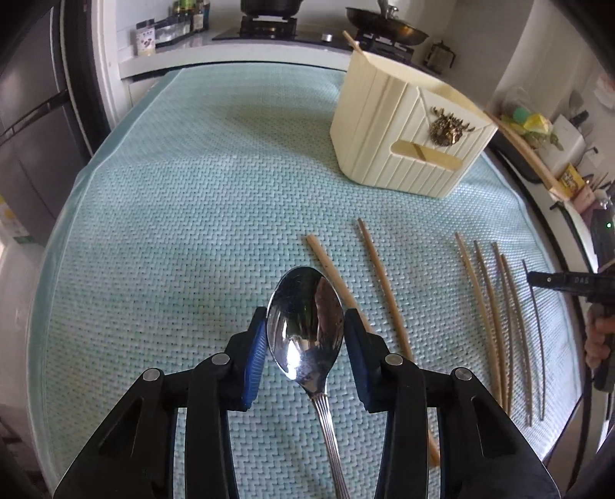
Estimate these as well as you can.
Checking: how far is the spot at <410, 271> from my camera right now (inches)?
8

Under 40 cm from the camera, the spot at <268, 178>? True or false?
true

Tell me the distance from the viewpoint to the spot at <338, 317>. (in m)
0.11

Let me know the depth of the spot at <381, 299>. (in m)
0.18

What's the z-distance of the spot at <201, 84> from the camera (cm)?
34

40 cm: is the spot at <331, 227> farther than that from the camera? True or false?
false

